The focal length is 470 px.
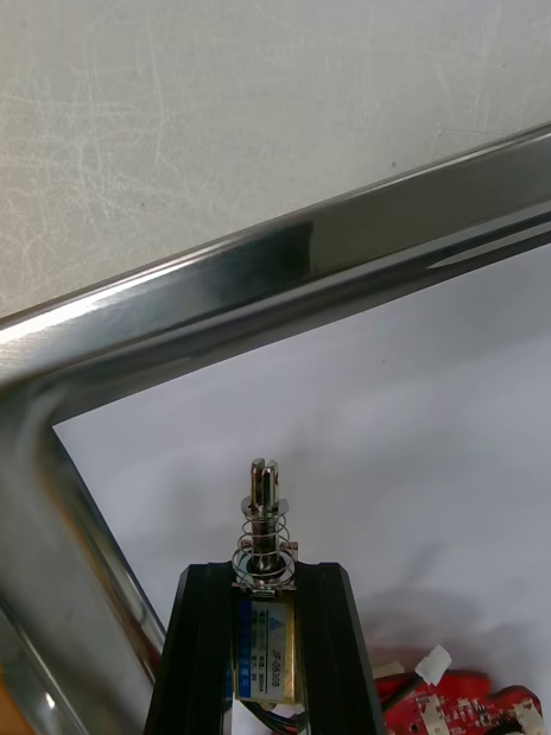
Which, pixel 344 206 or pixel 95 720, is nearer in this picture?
pixel 344 206

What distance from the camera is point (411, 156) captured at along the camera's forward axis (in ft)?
0.353

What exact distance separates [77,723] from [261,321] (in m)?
0.107

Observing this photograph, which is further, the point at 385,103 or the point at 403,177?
the point at 385,103

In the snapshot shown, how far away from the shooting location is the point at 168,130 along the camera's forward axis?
103mm

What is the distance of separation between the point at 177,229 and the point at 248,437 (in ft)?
0.180

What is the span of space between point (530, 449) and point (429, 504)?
31 millimetres

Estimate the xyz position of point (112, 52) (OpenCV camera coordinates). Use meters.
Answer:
(-0.035, -0.068, 0.098)

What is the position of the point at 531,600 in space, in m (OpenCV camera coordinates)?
(0.078, 0.071, 0.143)

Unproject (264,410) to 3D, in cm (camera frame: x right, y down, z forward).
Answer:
(-0.3, 1.1, 12.0)

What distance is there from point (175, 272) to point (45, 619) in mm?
89

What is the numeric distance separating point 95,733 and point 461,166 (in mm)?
152

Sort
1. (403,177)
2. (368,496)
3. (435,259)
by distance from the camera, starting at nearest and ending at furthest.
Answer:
1. (403,177)
2. (435,259)
3. (368,496)

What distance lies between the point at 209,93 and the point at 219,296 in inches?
2.02

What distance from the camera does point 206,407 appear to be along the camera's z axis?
0.119 m

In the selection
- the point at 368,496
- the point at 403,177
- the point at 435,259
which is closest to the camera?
the point at 403,177

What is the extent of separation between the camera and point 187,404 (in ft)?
0.388

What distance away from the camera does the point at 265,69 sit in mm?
101

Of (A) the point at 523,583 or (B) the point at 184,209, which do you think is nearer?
(B) the point at 184,209

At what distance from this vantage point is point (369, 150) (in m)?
0.107

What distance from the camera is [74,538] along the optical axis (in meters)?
0.121

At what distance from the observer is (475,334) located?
11.8 cm

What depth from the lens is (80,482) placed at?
121mm
